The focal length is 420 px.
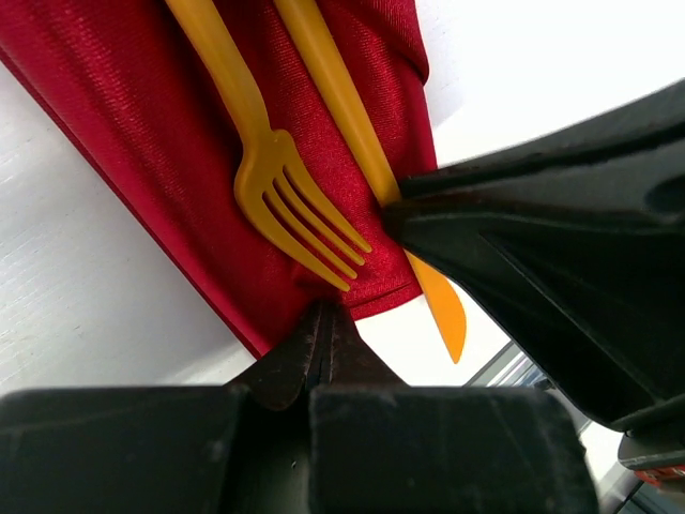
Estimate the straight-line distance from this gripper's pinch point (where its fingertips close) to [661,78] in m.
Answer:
0.245

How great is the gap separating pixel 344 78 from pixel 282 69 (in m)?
0.015

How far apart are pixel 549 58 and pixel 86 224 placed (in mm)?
176

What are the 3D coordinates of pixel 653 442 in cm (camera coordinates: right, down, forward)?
(6.4, 3.8, 8.7)

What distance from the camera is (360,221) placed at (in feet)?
0.429

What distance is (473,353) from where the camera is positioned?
26.7cm

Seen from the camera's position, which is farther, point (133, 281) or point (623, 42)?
point (623, 42)

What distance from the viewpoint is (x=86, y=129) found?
0.077 meters

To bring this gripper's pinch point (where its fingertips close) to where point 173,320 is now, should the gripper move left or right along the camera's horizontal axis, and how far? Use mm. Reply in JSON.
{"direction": "left", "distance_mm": 45}

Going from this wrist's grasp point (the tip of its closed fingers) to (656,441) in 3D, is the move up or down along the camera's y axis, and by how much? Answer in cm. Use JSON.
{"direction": "down", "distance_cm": 2.1}

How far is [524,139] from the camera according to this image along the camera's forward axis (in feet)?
0.610

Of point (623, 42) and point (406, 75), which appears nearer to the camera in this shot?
point (406, 75)

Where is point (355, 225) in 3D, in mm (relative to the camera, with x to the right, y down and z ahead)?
(3, -12, 131)

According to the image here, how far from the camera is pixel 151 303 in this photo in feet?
0.381

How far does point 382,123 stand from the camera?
0.386ft

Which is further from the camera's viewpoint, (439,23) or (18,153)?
(439,23)

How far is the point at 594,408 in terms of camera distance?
9.6 centimetres

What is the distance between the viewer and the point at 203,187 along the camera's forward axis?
9.5 cm

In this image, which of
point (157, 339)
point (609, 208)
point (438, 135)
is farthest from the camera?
point (438, 135)

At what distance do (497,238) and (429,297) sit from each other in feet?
0.223

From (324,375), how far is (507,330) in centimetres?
5.6

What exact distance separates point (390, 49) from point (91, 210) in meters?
0.082

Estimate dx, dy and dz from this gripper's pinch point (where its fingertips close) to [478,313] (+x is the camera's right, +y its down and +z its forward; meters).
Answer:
(0.083, 0.013, 0.094)

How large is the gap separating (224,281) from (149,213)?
0.027m

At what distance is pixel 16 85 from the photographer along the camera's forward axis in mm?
77

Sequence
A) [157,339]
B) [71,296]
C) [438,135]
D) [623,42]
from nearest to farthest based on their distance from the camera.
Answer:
1. [71,296]
2. [157,339]
3. [438,135]
4. [623,42]

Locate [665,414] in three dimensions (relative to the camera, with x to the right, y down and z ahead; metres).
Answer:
(0.066, 0.031, 0.085)
